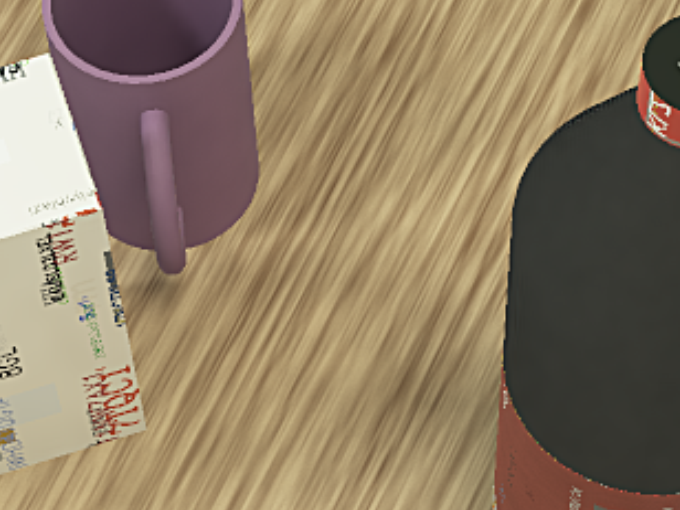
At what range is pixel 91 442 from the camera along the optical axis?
3.112 feet

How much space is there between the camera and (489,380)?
3.155ft

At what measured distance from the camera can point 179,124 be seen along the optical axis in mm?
919

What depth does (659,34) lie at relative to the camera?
65.9 cm

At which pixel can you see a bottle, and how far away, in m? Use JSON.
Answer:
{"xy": [654, 358], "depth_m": 0.700}

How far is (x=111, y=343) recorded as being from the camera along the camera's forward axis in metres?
0.892

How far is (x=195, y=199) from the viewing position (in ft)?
3.164

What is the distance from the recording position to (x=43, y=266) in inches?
32.90
